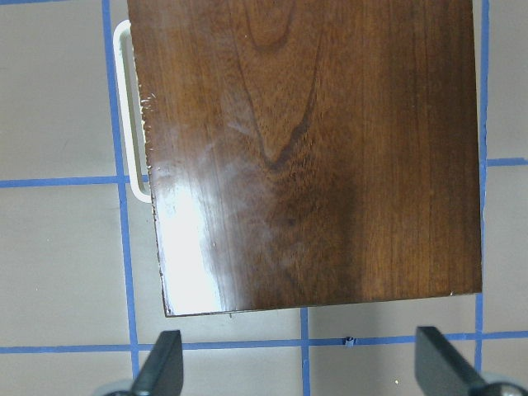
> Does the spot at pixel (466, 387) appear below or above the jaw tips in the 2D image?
The spot at pixel (466, 387) appears below the jaw tips in the 2D image.
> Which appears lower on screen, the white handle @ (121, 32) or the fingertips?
In the image, the fingertips appear lower than the white handle @ (121, 32).
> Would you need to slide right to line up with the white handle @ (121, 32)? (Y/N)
N.
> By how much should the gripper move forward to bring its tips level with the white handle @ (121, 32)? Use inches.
8.0 inches in the pointing direction.
